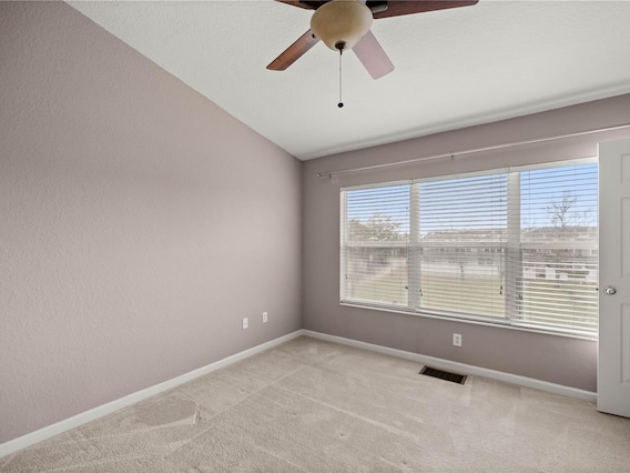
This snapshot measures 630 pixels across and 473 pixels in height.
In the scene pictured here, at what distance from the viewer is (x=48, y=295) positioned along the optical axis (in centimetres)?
207

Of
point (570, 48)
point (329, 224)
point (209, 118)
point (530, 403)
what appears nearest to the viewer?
point (570, 48)

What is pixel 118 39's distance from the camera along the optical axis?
2.40m

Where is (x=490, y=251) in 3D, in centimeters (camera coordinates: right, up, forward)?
(171, -15, 298)

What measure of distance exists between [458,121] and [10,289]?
3795mm

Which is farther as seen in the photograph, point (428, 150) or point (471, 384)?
point (428, 150)

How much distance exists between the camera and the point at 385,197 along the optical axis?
11.9 ft

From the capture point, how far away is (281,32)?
7.20 feet

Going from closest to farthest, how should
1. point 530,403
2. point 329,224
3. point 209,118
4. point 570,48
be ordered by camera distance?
point 570,48
point 530,403
point 209,118
point 329,224

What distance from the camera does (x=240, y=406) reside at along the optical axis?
7.89ft

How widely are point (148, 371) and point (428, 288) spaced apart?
2.81 metres

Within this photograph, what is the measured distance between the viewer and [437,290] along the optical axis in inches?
129

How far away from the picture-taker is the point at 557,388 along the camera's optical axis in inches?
102

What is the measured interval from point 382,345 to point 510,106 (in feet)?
9.01

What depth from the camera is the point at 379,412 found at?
2.32 metres

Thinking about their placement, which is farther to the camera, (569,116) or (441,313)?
(441,313)

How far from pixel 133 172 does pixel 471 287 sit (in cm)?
329

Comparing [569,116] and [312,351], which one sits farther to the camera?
[312,351]

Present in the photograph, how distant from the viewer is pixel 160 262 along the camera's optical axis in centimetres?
268

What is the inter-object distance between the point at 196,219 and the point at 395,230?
218 centimetres

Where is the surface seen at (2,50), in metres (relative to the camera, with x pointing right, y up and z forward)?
(-1.94, 1.15, 1.89)

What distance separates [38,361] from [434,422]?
275 cm

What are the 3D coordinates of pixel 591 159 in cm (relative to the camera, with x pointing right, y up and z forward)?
(228, 63, 252)
